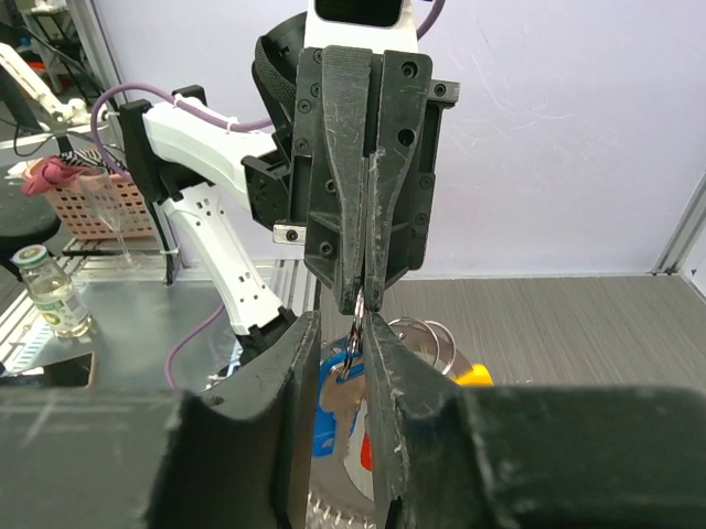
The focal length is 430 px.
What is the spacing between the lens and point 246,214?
830mm

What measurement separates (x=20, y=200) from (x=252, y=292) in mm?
1322

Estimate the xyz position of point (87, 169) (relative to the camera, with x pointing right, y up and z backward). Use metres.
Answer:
(-0.497, 0.192, -0.823)

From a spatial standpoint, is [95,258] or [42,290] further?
[95,258]

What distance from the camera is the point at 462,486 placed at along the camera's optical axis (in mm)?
41

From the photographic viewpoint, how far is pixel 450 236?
0.864 metres

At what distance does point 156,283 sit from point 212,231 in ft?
1.328

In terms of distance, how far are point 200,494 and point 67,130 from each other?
81.4cm

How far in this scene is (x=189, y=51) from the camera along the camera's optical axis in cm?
65.0

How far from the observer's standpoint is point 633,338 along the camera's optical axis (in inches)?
28.23

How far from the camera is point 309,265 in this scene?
0.207 m

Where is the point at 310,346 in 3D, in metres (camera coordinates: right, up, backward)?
(-0.010, -0.021, -0.117)

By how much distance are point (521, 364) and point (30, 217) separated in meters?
1.482

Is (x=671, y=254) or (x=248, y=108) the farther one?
(x=671, y=254)

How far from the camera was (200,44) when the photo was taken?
644 millimetres

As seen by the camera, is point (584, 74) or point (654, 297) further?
point (654, 297)

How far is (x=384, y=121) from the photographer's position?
7.22 inches
